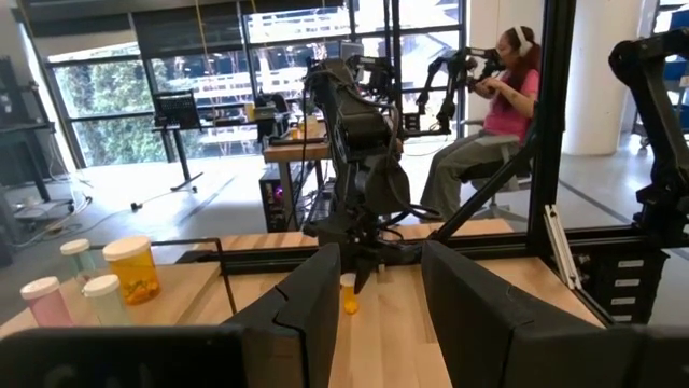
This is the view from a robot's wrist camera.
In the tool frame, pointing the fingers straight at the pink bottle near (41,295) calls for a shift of 29.0 cm to the left and 13.6 cm down.
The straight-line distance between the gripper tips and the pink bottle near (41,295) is 36.1 cm.
